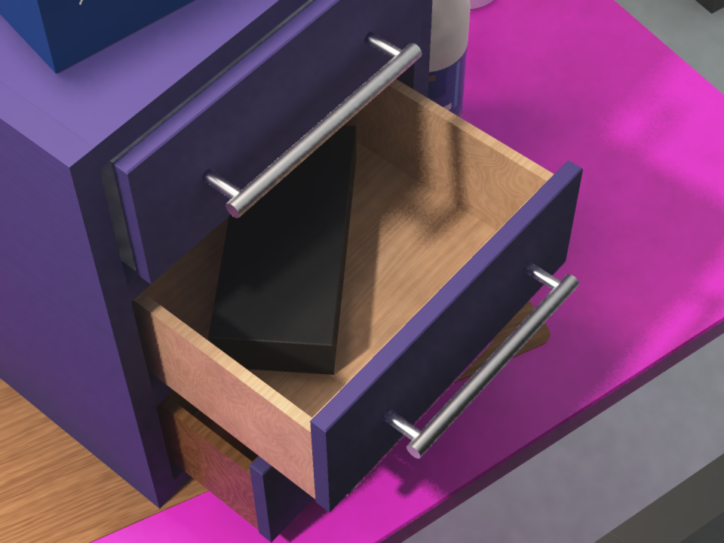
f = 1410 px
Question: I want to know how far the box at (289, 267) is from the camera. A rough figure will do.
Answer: ~0.96 metres

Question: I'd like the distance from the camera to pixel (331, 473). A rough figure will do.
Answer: ~0.86 metres

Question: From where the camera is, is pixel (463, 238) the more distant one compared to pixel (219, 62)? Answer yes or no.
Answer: yes

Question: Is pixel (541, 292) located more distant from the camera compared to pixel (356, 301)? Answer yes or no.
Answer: yes

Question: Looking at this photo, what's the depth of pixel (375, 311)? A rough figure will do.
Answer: ~0.98 metres

